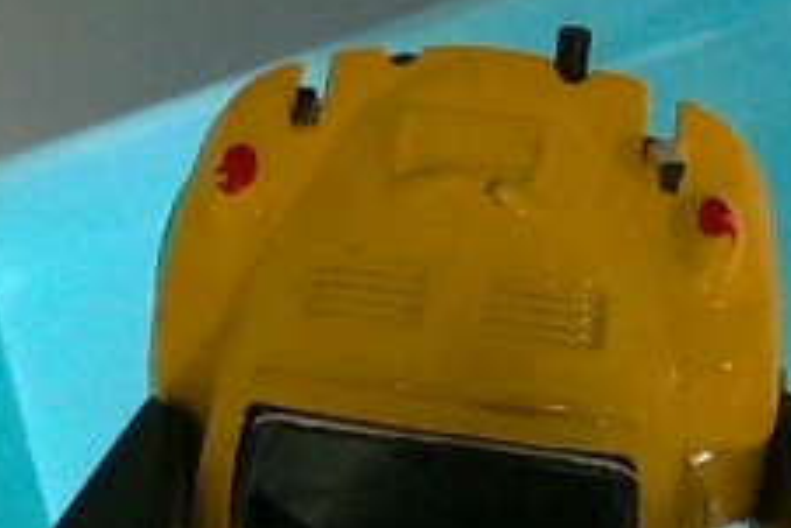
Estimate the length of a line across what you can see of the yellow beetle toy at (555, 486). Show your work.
Actual size ≈ 3.5 cm
Opposite edges: (197, 486), (754, 486)
Size in the image = 754 − 197 = 557 px
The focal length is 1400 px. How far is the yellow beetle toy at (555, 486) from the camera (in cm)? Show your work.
Depth = focal length × actual size / size in the image = 1400 × 3.5 / 557 = 8.8 cm
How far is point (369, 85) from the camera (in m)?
0.093
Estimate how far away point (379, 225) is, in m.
0.087
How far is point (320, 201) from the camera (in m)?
0.089
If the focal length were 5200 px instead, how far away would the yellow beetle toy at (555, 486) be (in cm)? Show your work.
Depth = focal length × actual size / size in the image = 5200 × 3.5 / 557 = 32.7 cm
